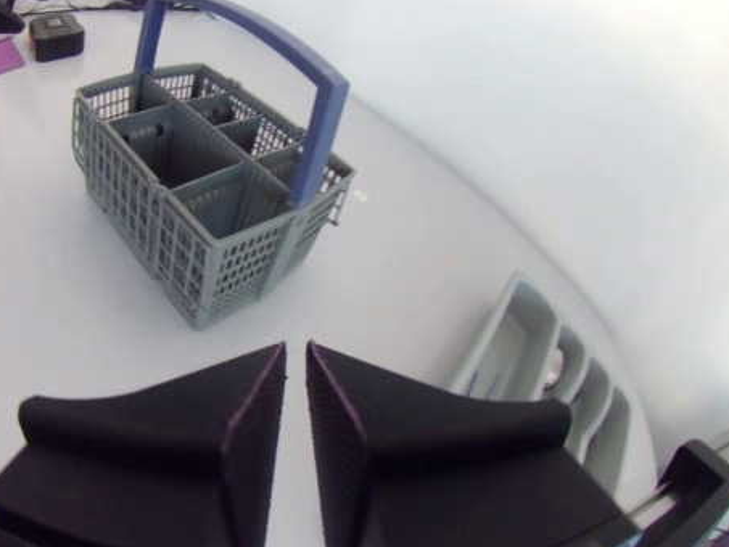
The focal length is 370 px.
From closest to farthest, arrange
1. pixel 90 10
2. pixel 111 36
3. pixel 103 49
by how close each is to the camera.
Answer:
pixel 103 49, pixel 111 36, pixel 90 10

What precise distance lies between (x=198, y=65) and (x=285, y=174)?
17.5 centimetres

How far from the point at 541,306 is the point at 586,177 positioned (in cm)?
29.2

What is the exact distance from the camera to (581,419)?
382mm

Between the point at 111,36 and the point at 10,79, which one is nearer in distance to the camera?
the point at 10,79

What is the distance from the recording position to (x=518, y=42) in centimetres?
49.6

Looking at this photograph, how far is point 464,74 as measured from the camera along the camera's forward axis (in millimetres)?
577

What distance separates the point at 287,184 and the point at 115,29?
2.327 ft

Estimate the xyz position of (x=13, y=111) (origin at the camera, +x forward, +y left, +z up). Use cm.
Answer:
(29.0, 47.4, 22.5)

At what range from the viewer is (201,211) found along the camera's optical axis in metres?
0.24

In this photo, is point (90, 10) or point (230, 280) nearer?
point (230, 280)

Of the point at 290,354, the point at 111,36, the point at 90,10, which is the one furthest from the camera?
the point at 90,10

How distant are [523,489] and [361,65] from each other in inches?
30.33

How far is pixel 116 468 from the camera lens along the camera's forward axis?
34mm

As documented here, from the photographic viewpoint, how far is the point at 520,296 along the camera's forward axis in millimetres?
439

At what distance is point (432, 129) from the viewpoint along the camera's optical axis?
2.174 ft

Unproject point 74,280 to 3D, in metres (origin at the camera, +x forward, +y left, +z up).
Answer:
(0.237, 0.241, -0.009)

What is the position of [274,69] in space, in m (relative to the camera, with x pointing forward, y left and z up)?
(0.641, 0.169, 0.412)

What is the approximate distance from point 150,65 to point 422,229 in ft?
1.27

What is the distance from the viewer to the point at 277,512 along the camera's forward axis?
21.6 cm

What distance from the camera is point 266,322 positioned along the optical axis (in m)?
0.31

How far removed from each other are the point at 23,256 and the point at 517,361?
542 mm

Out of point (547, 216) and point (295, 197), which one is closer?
point (295, 197)
